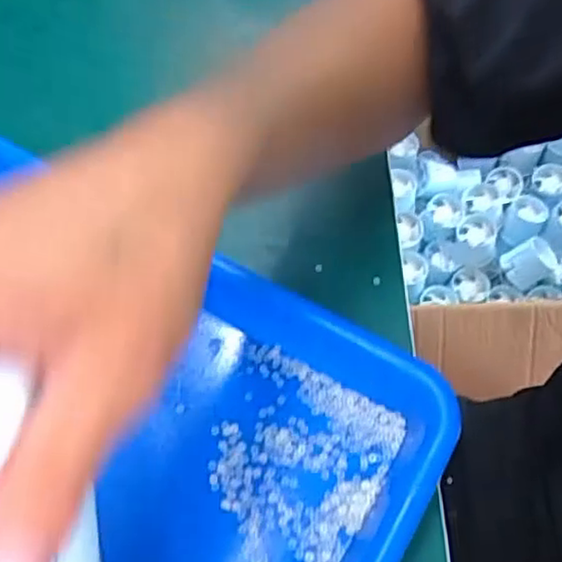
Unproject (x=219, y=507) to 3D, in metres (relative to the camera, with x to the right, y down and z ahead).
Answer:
(-0.027, 0.102, 0.306)

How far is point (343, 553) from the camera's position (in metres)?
0.293

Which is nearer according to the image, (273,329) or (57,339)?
(57,339)

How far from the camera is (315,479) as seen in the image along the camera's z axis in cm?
30.9

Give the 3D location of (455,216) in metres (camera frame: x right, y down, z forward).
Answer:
(0.234, -0.087, 0.880)

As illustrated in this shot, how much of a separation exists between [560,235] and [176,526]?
724 millimetres

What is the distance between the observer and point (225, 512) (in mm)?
304

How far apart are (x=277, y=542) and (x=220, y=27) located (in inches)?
16.36

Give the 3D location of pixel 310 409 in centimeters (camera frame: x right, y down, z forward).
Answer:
(1.5, 6.2, 32.6)

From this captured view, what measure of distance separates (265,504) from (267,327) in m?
0.084

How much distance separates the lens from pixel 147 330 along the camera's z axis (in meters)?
0.170

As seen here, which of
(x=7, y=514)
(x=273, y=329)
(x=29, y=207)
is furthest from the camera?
(x=273, y=329)

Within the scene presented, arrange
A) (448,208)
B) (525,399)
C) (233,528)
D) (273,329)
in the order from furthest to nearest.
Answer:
(448,208), (525,399), (273,329), (233,528)

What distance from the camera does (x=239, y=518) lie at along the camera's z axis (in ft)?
0.991

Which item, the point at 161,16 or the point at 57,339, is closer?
the point at 57,339

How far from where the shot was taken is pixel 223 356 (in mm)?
342

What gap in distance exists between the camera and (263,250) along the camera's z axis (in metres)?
0.382

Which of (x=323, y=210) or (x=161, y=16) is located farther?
(x=161, y=16)

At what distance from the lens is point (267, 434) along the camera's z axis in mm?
320

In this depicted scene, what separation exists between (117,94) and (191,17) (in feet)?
0.317

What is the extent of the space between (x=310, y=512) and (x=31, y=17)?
0.390 m

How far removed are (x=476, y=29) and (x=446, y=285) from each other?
2.025 feet

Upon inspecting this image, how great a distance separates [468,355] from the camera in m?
0.667
